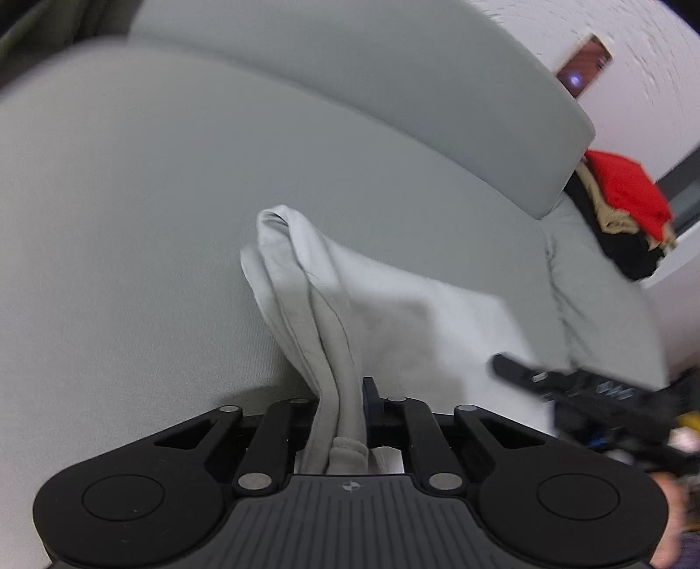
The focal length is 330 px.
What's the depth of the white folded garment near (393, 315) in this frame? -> The camera is 19.3 cm from the white folded garment near (393, 315).
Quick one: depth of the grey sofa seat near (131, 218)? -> I'd say 14.8 cm.
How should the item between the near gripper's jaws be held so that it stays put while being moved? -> Pinch all its layers firmly together
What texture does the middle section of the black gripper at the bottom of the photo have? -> Parallel raised ridges
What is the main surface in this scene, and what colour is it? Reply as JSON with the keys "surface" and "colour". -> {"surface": "sofa seat", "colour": "grey"}
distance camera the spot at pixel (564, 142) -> The spot at pixel (564, 142) sits about 40.3 cm away.
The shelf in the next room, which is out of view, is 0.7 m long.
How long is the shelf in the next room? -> The shelf in the next room is 0.7 m long.
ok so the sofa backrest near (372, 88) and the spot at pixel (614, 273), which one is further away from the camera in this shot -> The spot at pixel (614, 273) lies farther out.
